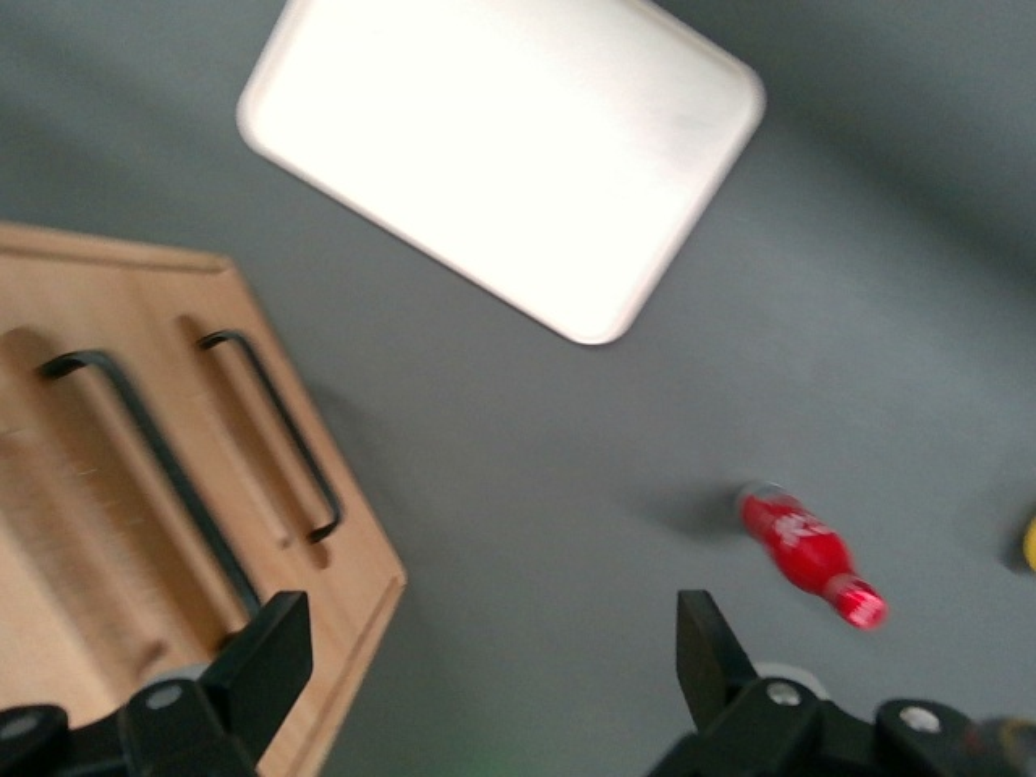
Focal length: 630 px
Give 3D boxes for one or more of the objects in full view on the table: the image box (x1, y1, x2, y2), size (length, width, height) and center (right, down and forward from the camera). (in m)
1. red coca-cola bottle: [738, 482, 887, 630], [0.044, 0.039, 0.189], [0.221, 0.121, 0.493] m

